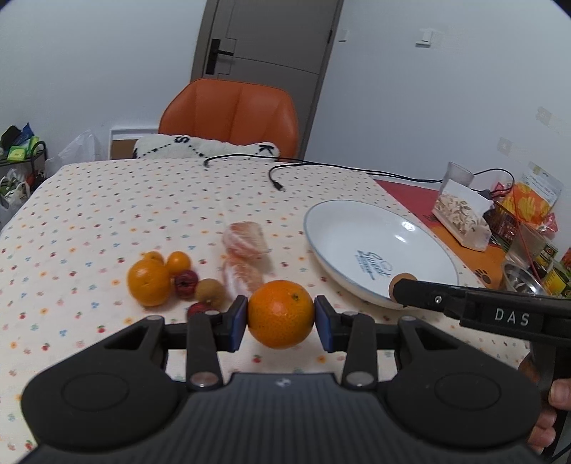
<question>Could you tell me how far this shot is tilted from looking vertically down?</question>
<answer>About 58 deg.</answer>
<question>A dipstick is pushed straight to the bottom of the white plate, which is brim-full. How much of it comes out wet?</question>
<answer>About 0.033 metres.</answer>
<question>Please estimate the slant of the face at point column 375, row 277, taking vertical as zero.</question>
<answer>About 89 deg.</answer>
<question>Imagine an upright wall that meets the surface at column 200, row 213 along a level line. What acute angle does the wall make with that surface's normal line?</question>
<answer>About 0 deg.</answer>
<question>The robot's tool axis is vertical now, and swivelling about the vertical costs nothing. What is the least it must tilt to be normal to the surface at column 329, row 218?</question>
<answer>About 40 deg.</answer>
